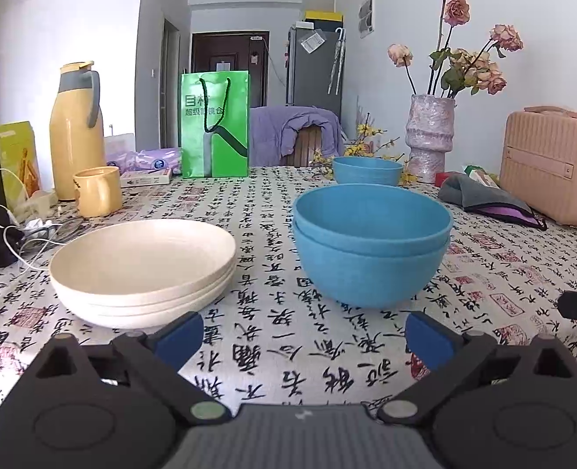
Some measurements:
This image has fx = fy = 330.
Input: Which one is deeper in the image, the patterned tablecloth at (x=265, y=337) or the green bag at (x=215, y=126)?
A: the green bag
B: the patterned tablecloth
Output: A
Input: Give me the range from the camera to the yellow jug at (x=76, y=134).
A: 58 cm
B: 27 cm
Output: A
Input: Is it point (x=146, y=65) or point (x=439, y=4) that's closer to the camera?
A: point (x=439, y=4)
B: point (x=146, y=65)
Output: A
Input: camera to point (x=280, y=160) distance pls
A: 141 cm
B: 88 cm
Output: A
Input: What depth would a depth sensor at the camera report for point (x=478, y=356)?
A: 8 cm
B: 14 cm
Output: A
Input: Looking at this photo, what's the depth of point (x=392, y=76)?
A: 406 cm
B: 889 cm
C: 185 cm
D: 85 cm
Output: C
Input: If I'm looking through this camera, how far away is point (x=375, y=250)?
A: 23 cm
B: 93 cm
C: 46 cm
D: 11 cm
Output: A
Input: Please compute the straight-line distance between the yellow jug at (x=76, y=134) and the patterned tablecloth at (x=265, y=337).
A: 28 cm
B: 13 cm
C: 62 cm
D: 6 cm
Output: C
